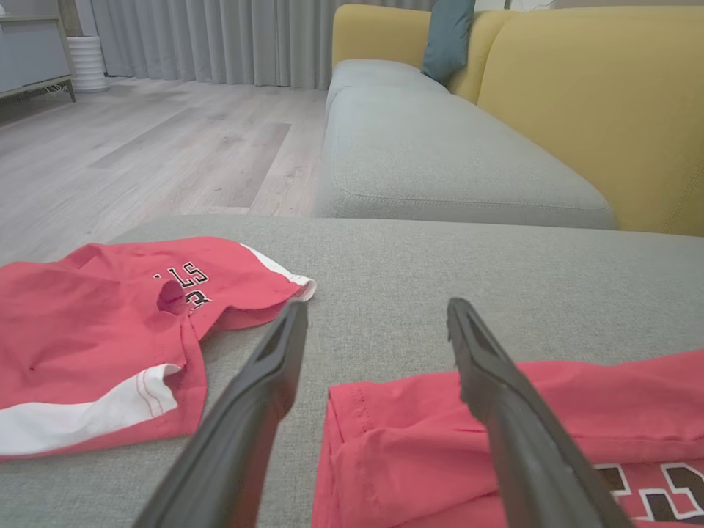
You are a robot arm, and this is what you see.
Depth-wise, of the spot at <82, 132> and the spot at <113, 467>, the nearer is the spot at <113, 467>.
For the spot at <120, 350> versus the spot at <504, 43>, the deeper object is the spot at <504, 43>.
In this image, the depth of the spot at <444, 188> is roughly 62.6 centimetres.
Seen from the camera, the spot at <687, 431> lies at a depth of 18.5 centimetres.
